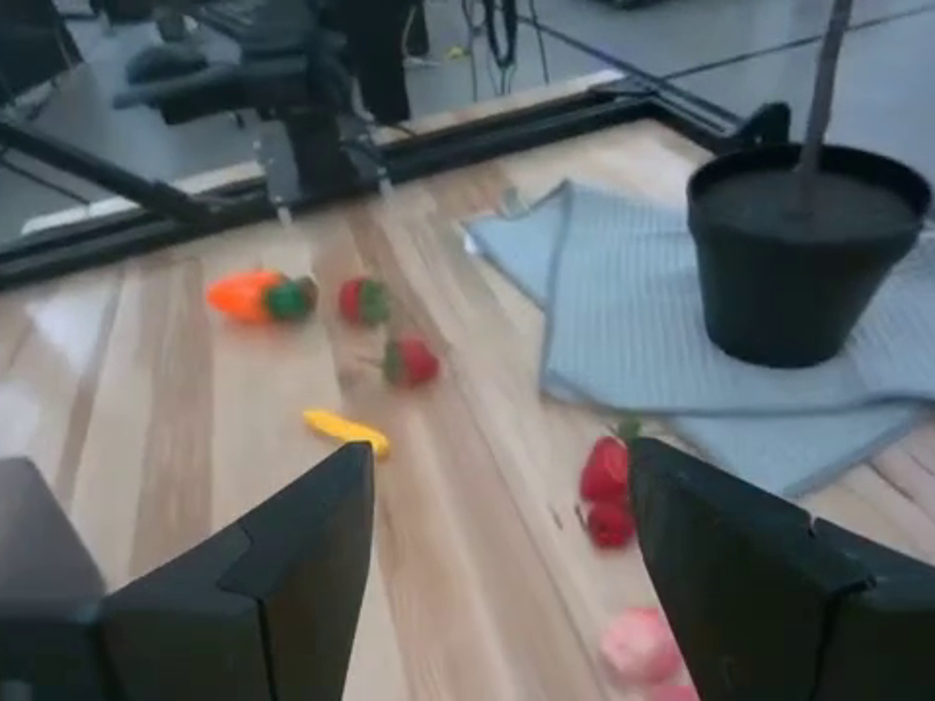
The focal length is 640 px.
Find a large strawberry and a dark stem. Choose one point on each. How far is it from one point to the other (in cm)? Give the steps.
Large strawberry: pixel (365, 293), depth ~ 47.3 cm
Dark stem: pixel (805, 156), depth ~ 33.6 cm
Offset across the image ~ 25.9 cm
Depth offset = 47.3 - 33.6 = 13.7 cm
Total distance = sqrt(offset across the image**2 + depth offset**2) = sqrt(25.9**2 + 13.7**2) = 29.3 cm
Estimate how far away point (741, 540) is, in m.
0.072
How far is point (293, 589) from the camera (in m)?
0.065
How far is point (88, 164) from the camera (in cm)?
58.2
